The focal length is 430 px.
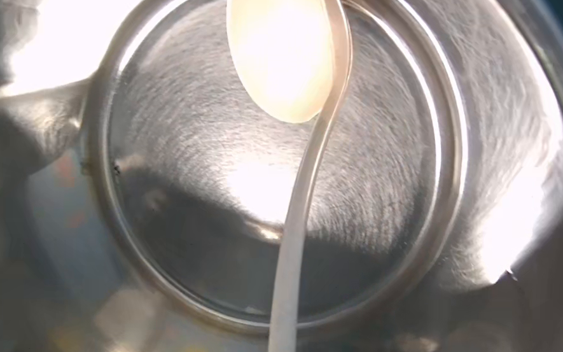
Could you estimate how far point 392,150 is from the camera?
0.960 ft

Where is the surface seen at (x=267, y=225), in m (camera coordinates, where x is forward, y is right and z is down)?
(0.313, -0.011, 0.035)

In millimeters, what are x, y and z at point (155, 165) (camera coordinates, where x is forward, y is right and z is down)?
(312, -93, -7)

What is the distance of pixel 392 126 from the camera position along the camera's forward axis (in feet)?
0.95

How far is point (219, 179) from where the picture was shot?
1.016 ft

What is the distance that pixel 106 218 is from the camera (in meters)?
0.31

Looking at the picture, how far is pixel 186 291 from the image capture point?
0.33 meters

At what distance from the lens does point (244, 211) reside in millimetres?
313

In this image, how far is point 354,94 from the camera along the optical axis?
287mm

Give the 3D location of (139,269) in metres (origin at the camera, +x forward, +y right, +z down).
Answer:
(0.320, -0.110, 0.067)

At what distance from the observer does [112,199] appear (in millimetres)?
313

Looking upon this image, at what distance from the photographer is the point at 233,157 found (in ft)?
1.00

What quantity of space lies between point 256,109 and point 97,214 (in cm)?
13.2
